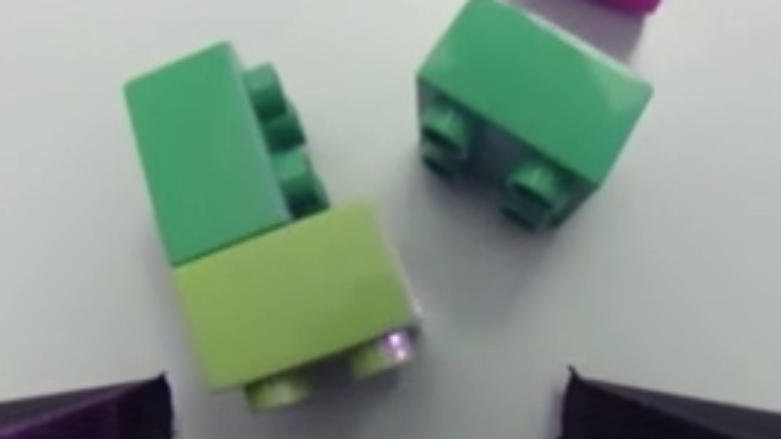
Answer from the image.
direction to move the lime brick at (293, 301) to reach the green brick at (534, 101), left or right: right
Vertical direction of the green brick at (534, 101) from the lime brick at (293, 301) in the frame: up
